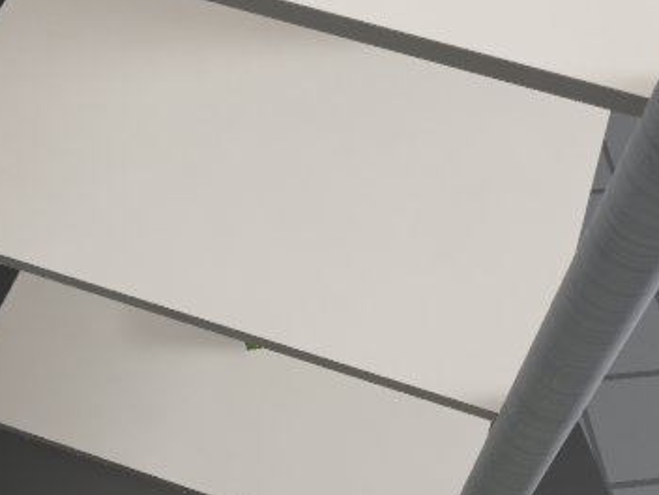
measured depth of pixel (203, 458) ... 20.1 inches
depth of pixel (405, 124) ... 17.2 inches
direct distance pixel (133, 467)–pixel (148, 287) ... 5.8 inches
